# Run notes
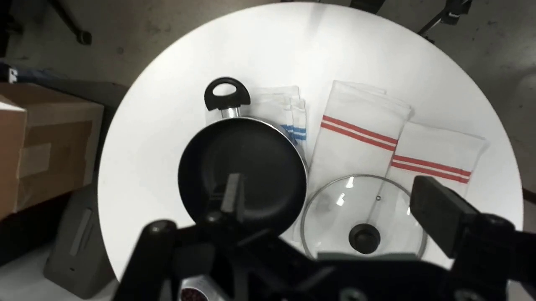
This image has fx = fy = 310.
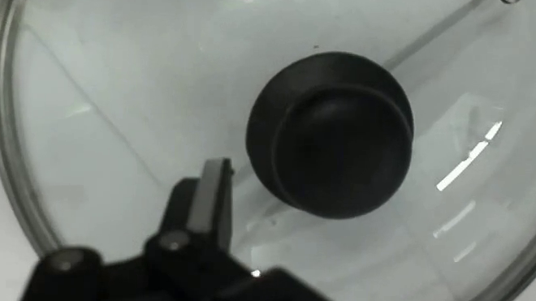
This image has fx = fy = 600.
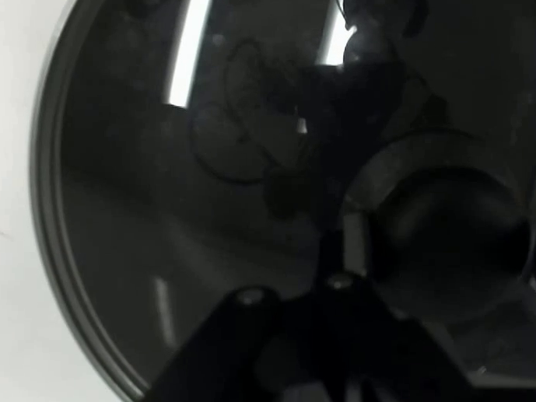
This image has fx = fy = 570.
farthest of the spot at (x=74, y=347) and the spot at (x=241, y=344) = spot at (x=74, y=347)
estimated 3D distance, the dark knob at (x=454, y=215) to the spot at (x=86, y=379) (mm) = 260
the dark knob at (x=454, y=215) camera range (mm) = 145
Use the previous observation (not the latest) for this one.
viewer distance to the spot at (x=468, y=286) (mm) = 274
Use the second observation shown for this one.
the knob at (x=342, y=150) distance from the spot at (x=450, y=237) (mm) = 106
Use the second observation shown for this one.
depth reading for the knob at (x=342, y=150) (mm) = 186
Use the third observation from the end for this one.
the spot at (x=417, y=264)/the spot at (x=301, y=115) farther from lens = spot at (x=301, y=115)
